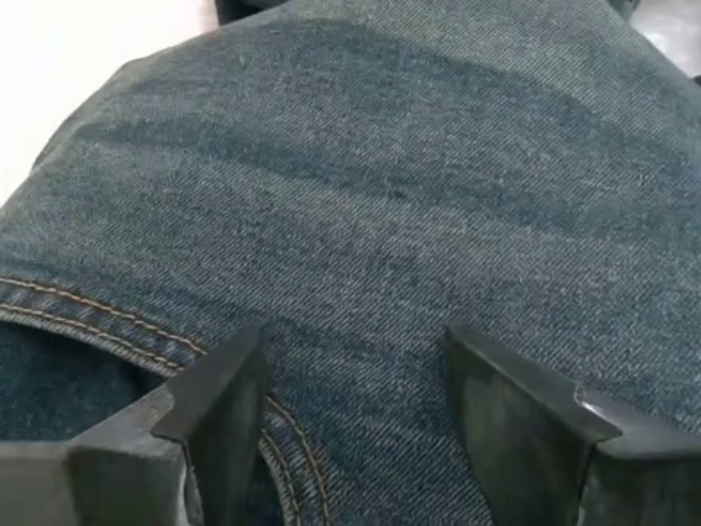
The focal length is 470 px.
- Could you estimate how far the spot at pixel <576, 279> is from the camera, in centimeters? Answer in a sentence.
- Seen from the camera, the spot at pixel <576, 279> lies at a depth of 12.5 centimeters.
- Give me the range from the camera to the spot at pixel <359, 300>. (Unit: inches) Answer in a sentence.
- The z-distance from the camera to the spot at pixel <359, 300> is 4.6 inches.
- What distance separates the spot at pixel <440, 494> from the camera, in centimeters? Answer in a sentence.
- Looking through the camera, the spot at pixel <440, 494> is about 10.1 centimeters away.
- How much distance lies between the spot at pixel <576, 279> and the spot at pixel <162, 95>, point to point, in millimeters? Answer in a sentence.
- The actual distance between the spot at pixel <576, 279> and the spot at pixel <162, 95> is close to 129 millimeters.
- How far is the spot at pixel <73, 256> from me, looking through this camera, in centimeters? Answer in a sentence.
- Relative to the camera, the spot at pixel <73, 256> sits at a depth of 11.5 centimeters.
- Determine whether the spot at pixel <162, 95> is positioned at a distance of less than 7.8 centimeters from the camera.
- nope
